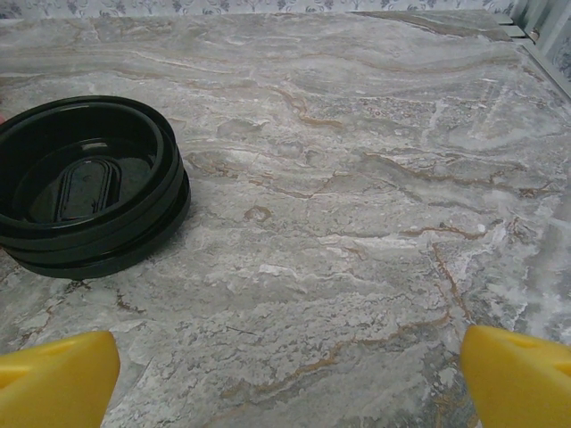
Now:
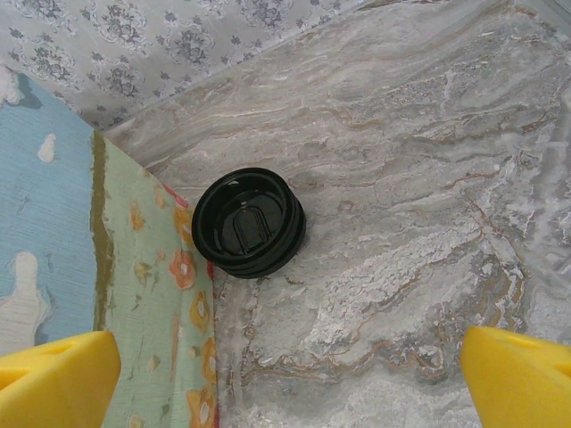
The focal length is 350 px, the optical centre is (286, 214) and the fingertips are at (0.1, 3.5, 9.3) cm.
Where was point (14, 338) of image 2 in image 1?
out of view
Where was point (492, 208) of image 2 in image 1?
[469, 282]
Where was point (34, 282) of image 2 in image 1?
out of view
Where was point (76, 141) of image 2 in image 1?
out of view
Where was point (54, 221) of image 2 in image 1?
out of view
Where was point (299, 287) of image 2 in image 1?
[132, 318]
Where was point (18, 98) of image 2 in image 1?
out of view
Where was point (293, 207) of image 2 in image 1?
[167, 178]
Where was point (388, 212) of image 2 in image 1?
[317, 242]
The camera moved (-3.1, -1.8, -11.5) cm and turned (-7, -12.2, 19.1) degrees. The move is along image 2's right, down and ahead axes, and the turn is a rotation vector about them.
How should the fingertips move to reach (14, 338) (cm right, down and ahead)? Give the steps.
Same point in image 1: out of view, so can't triangulate
Depth by eye ≈ 14.7 cm
Right of the camera ≈ -11.6 cm
Down from the camera ≈ 5.3 cm
From the fingertips = (right, down, depth) - fingertips = (-11.6, 5.3, 14.7) - (0.1, 3.5, 9.3) = (-11.7, 1.8, 5.4) cm
Would closing now pinch that exact spot? no
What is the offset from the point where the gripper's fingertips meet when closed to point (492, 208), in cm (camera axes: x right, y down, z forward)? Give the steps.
Same point in image 1: (469, 282)
Lens distortion: small
Without the rotation = (469, 282) rotated by (7, 12.2, -19.1) degrees = (582, 160)
Shift in x = 582 - 492 = 90 px
Pixels from centre = 582 - 286 = 296 px
Depth = (focal length · move right - pixels from centre · move ahead) / shift = (350 · (-3.1) - 296 · (-11.5)) / 90 = (-1085 - (-3404)) / 90 = 2319 / 90 = 25.8 cm
Right of the camera ≈ 15.4 cm
Down from the camera ≈ -0.5 cm
From the fingertips = (right, down, depth) - fingertips = (15.4, -0.5, 25.8) - (0.1, 3.5, 9.3) = (15.3, -4.0, 16.5) cm
Would closing now pinch that exact spot? no
